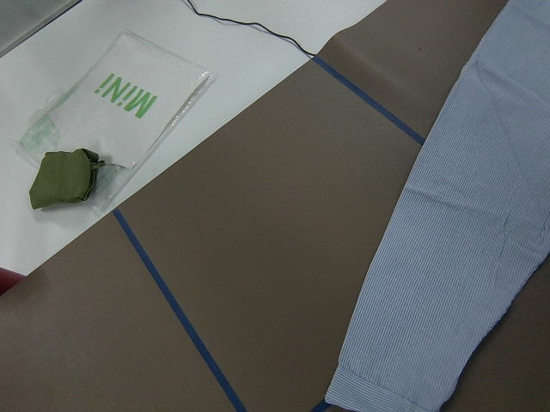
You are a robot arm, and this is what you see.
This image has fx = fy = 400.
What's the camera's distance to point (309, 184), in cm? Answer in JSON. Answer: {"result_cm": 56.0}
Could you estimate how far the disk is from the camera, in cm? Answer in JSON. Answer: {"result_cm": null}
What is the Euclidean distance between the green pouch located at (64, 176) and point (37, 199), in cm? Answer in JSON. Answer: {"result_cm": 6.9}
